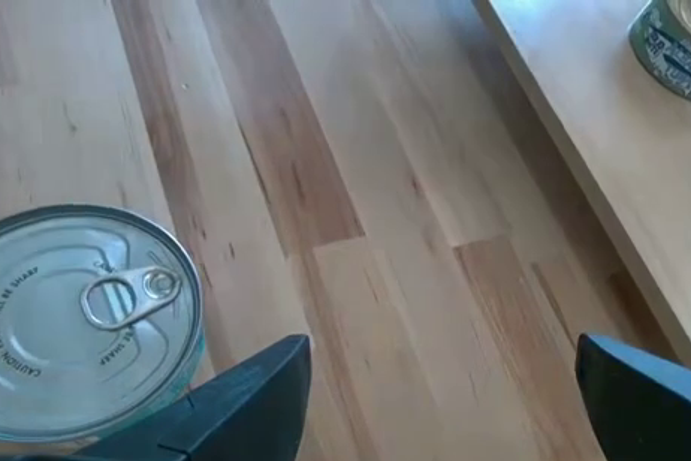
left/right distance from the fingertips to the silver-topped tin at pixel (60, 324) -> left: 0.129 m
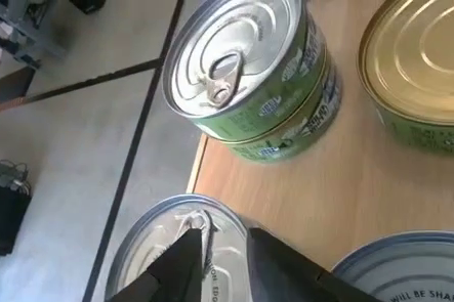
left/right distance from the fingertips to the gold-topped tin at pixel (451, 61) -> right: 0.091 m
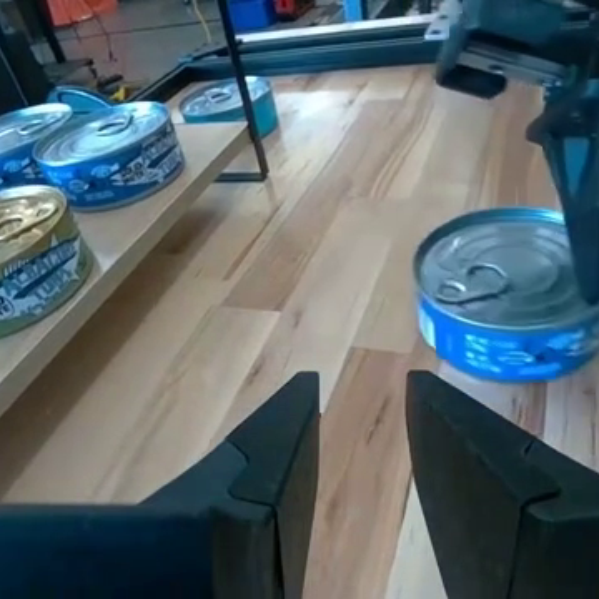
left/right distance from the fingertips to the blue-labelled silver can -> right: 0.067 m
